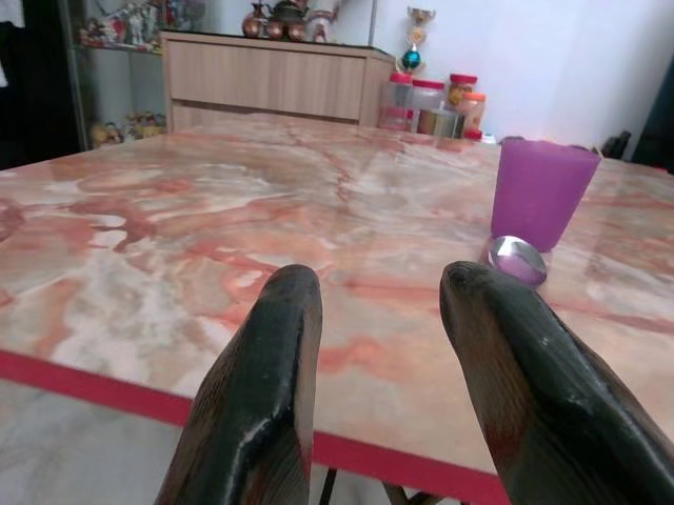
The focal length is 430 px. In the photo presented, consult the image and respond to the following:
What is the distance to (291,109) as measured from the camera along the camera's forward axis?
42.31 inches

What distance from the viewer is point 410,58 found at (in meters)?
1.435

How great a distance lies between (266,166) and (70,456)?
0.777 metres

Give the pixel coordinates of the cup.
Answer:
(540, 194)

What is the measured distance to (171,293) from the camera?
0.757 ft

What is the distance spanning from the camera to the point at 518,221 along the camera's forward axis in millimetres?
326

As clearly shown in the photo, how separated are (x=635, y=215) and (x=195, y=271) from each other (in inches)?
19.07

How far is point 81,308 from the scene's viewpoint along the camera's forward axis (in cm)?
21.1

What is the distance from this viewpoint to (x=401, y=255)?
1.006ft

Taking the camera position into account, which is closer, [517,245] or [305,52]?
[517,245]

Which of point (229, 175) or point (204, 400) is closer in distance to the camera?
point (204, 400)

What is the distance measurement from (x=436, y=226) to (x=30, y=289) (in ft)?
0.960

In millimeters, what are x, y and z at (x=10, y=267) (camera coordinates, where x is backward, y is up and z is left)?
(-239, -12, 184)

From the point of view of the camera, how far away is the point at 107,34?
55.35 inches

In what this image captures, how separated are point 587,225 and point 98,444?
0.959m

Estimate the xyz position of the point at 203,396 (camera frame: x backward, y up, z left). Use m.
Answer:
(-0.062, -0.022, 0.019)

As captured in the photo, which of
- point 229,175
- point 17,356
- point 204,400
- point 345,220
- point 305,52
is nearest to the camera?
point 204,400

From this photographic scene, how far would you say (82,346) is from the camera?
0.186 m
